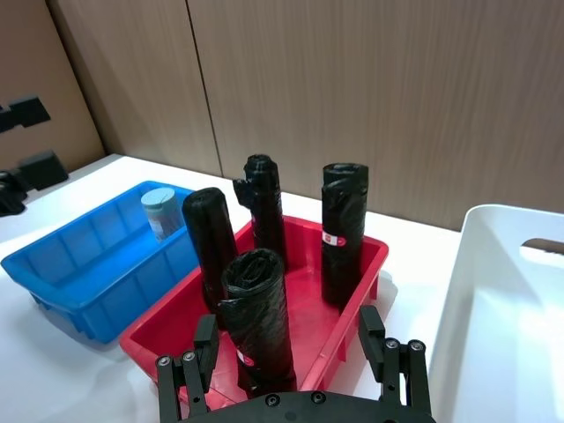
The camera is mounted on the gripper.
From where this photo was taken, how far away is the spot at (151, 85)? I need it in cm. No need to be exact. 69 cm or so.
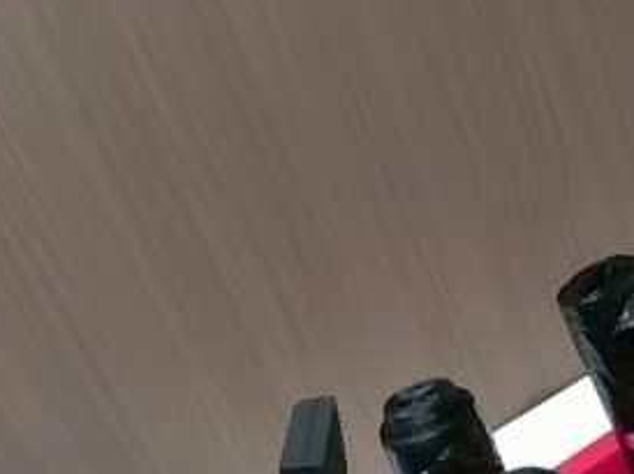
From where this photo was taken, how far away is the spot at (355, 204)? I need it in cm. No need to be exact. 55 cm or so.
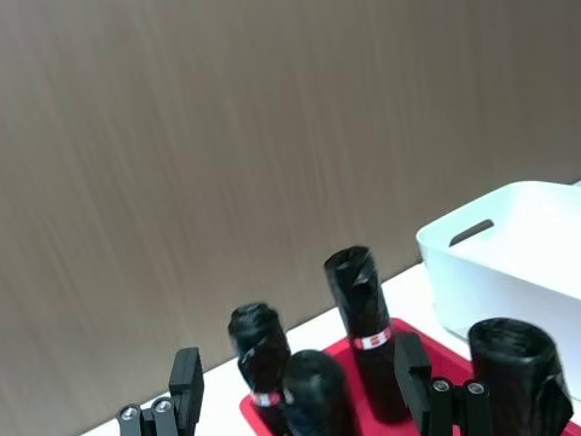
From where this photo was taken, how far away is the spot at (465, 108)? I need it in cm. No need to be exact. 67 cm or so.
